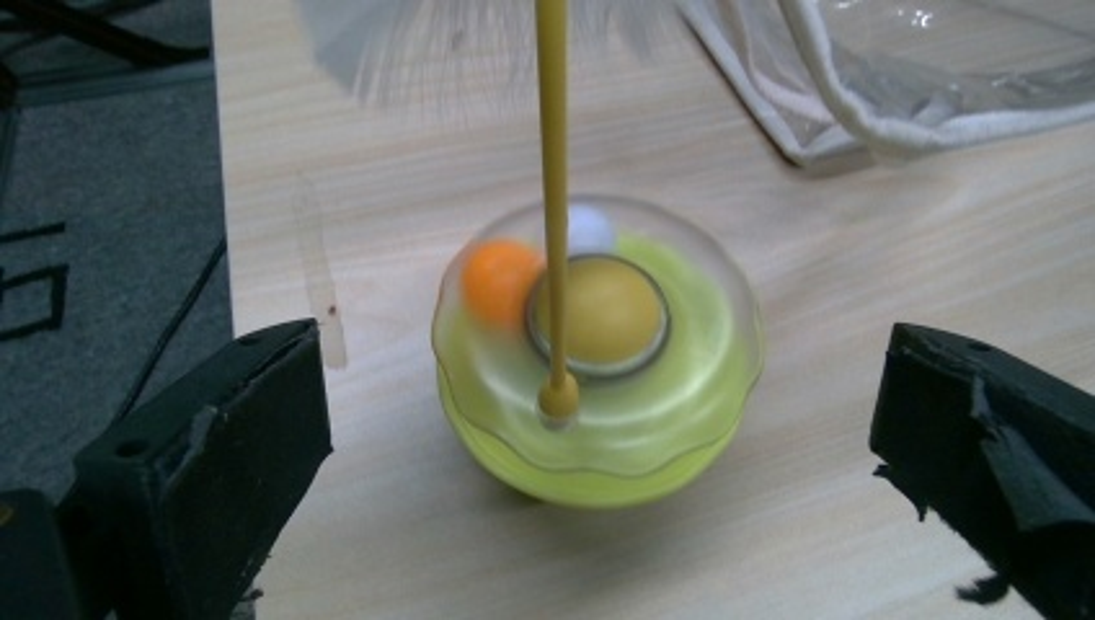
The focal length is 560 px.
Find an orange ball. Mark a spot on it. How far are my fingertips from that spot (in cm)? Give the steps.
Where the fingertips would meet: at (595, 347), depth ~ 11.4 cm
Orange ball: at (499, 277), depth ~ 15.0 cm
Forward = object depth - fingertip depth = 15.0 - 11.4 = 3.6 cm
Right of the fingertips ~ -2.2 cm
Down from the fingertips ~ -1.6 cm
Total distance = sqrt(forward**2 + right**2 + down**2) = sqrt(3.6**2 + (-2.2)**2 + (-1.6)**2) = 4.5 cm
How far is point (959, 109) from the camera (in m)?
0.263
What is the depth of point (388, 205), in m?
0.227
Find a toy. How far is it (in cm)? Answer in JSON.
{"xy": [597, 427], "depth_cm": 13.1}
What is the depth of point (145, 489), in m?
0.055
